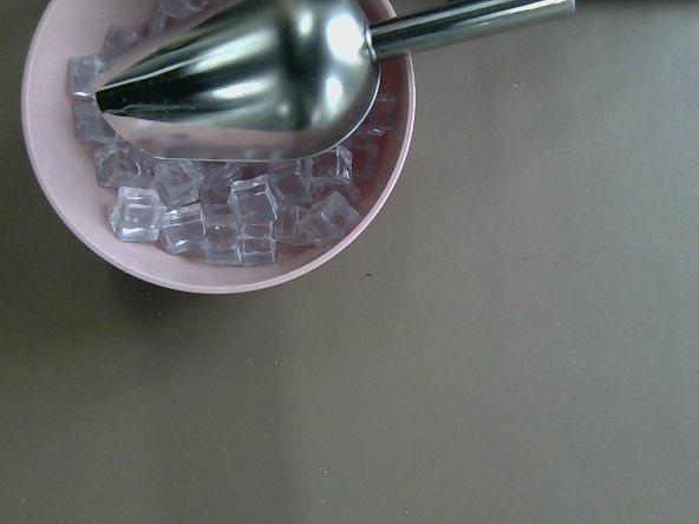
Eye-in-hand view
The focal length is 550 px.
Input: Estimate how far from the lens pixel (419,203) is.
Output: 37 cm.
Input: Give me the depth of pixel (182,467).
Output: 36 cm.
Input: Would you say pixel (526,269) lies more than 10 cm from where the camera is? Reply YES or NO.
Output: YES.
